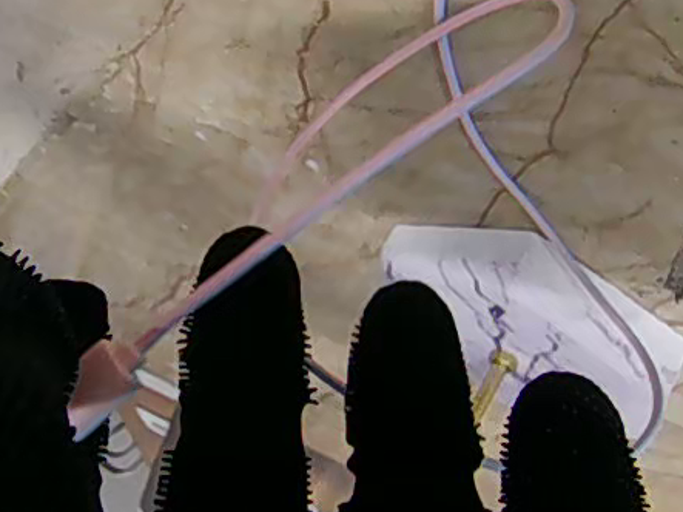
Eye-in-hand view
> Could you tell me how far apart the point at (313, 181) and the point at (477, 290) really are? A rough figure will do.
7 centimeters
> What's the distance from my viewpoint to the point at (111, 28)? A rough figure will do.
27 centimeters
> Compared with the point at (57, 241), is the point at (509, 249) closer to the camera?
yes
